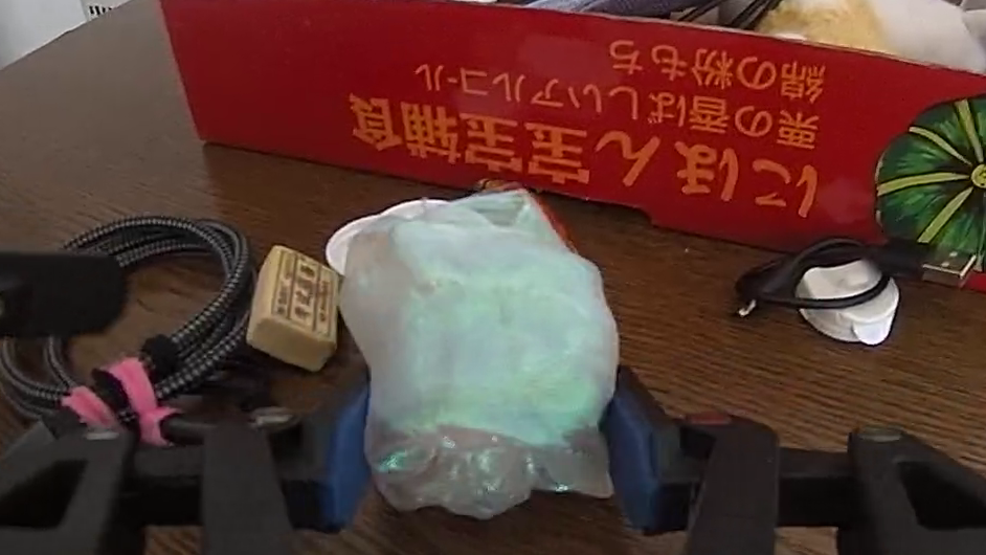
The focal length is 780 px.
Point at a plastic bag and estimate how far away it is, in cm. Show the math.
Pixel: (484, 342)
Edges: (454, 202), (514, 505)
Apparent size = √((514 - 454)² + (505 - 202)²) = 309 px
Real size ≈ 5.1 cm
Distance from the camera = focal length · real size / apparent size = 780 · 5.1 / 309 = 12.9 cm
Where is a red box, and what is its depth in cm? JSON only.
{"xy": [636, 124], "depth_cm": 22.2}
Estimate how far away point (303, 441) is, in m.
0.097
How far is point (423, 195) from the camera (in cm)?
26.9
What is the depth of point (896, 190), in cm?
19.7
